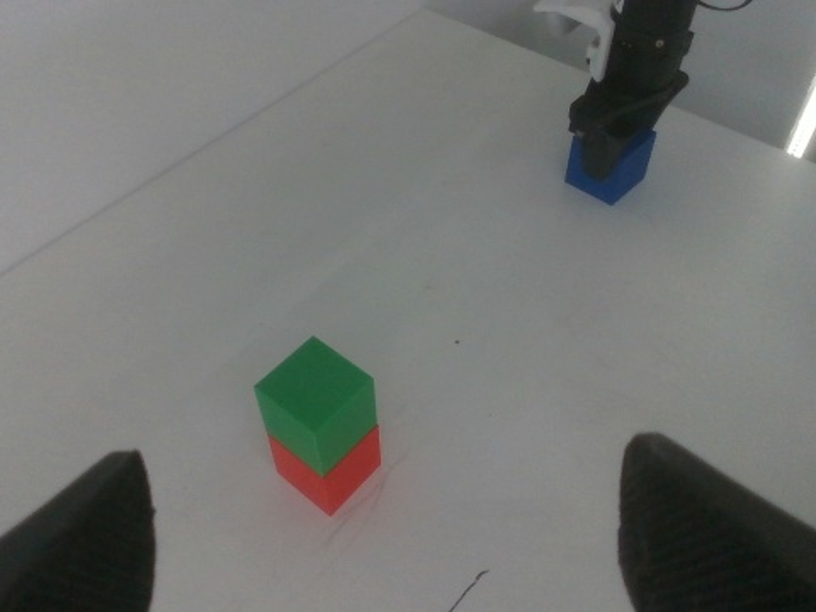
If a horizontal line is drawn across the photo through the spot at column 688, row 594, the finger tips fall above it.
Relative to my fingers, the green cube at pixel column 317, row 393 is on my left.
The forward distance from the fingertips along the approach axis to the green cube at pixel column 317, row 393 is 29.7 centimeters.
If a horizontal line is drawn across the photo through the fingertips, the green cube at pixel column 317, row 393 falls above it.
